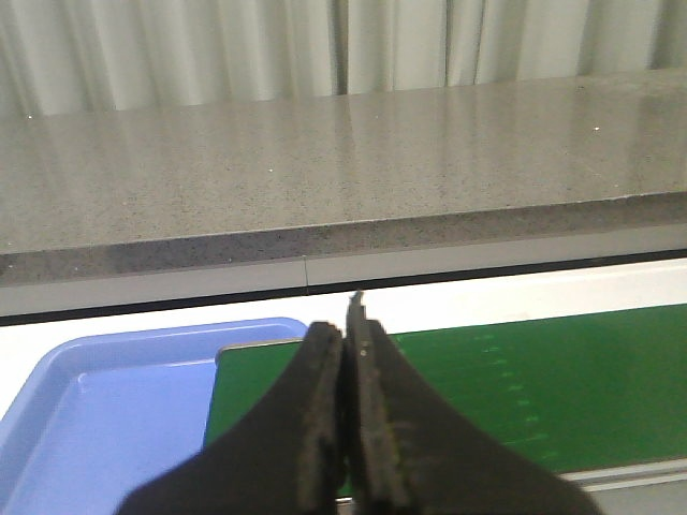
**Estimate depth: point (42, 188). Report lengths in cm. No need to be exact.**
74 cm

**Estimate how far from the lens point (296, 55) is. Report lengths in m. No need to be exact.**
1.17 m

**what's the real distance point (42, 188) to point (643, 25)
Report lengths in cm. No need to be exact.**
125 cm

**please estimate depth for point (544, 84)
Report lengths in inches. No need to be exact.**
46 in

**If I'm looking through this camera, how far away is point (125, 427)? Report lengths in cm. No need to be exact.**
46 cm

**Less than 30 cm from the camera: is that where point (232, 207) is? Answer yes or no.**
no

